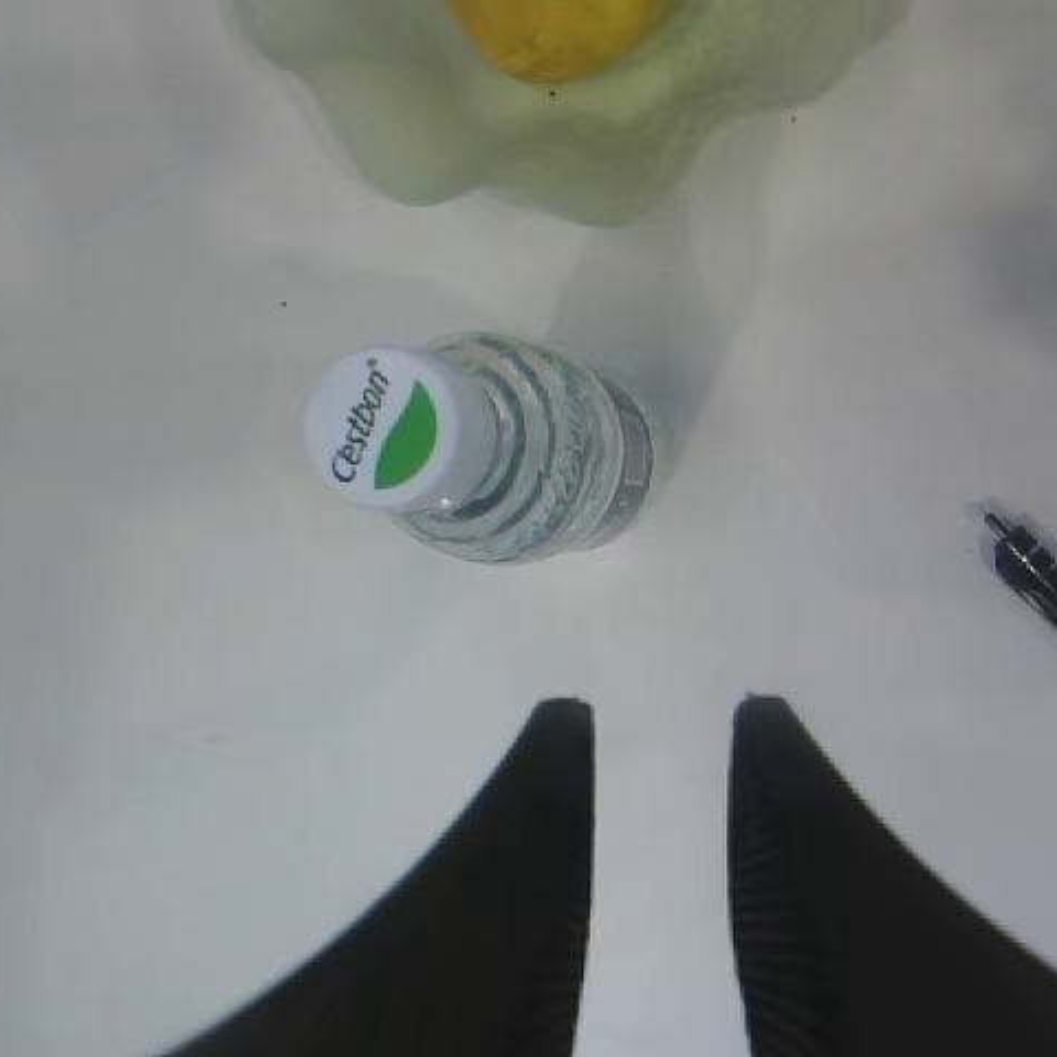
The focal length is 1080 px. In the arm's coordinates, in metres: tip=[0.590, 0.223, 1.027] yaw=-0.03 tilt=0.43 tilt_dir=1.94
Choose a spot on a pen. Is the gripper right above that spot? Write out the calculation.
Pen: pixel (1027, 567)
Spot straight below the gripper: (779, 607)
Offset right in the image ≈ 0.080 m
Offset up in the image ≈ 0.015 m
Image right, in the arm's axes = (cos(yaw), sin(yaw)) = (cos(-0.03), sin(-0.03)) = (1.000, -0.030)
Image up, in the arm's axes = (-sin(yaw), cos(yaw)) = (0.030, 1.000)
Move = offset right × image right + offset up × image up = 0.080 × (1.000, -0.030) + 0.015 × (0.030, 1.000) = (0.080, 0.013) m
Goal = tip + move = (0.590, 0.223) + (0.080, 0.013) = (0.670, 0.236) m
Length of the move = √(0.080² + 0.013²) = 0.081 m
Lined up (within 0.02 m)? 0.081 ≥ 0.02, so no
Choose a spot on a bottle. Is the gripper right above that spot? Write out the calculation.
Bottle: pixel (498, 450)
Spot straight below the gripper: (779, 607)
Offset right in the image ≈ -0.049 m
Offset up in the image ≈ 0.043 m
Image right, in the arm's axes = (cos(yaw), sin(yaw)) = (cos(-0.03), sin(-0.03)) = (1.000, -0.030)
Image up, in the arm's axes = (-sin(yaw), cos(yaw)) = (0.030, 1.000)
Move = offset right × image right + offset up × image up = -0.049 × (1.000, -0.030) + 0.043 × (0.030, 1.000) = (-0.048, 0.044) m
Goal = tip + move = (0.590, 0.223) + (-0.048, 0.044) = (0.542, 0.267) m
Length of the move = √((-0.048)² + 0.044²) = 0.065 m
Lined up (within 0.02 m)? 0.065 ≥ 0.02, so no
